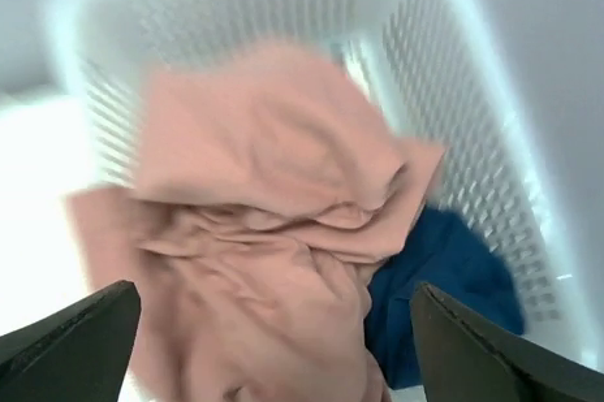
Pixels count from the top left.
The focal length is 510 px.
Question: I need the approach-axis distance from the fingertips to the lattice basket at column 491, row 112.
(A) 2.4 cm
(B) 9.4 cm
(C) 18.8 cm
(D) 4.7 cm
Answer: C

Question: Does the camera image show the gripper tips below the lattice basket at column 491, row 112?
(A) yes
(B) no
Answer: A

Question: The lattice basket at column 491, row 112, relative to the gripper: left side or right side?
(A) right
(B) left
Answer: A

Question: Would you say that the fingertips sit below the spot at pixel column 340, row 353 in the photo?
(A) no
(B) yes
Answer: A

